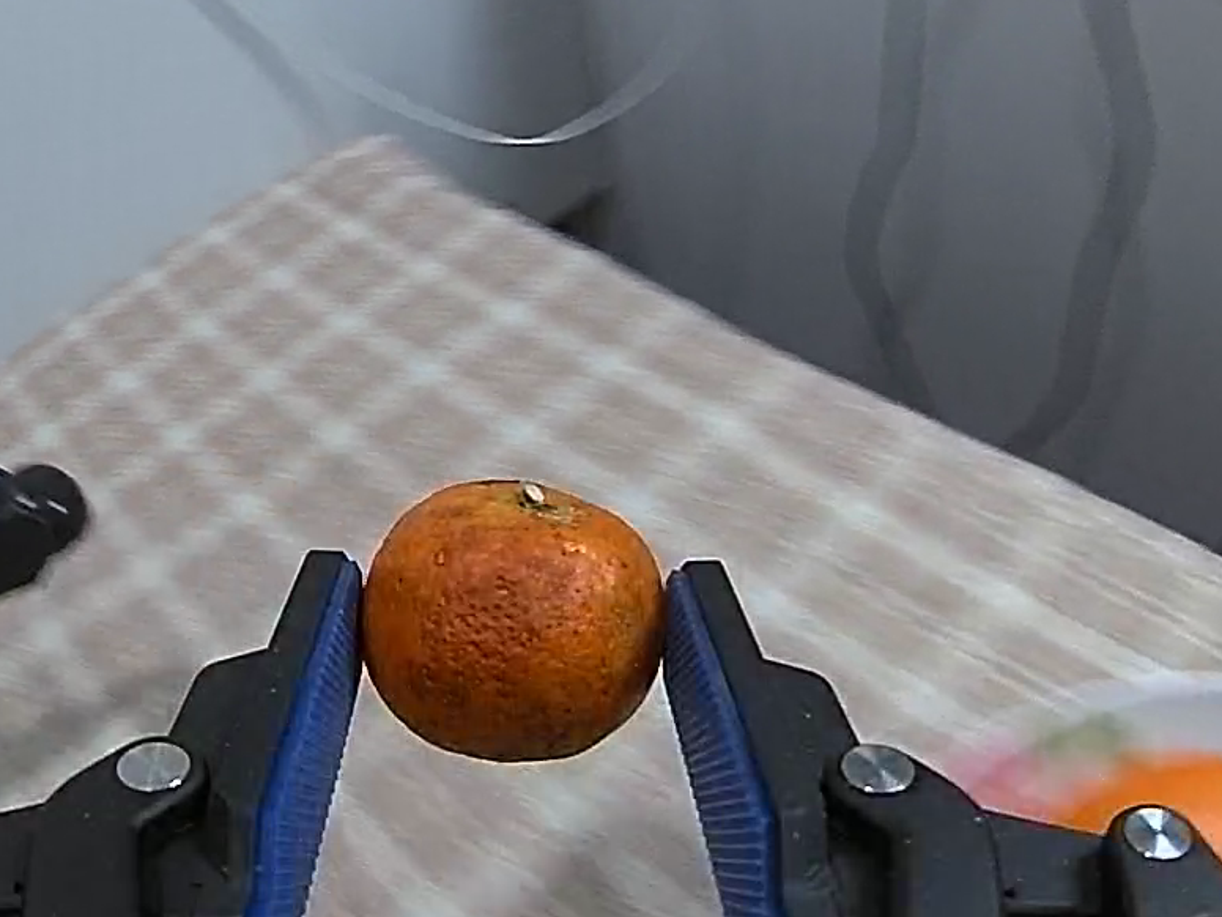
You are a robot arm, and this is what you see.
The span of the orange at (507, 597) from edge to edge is 0.04 m.
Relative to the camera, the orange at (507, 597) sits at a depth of 0.11 m.
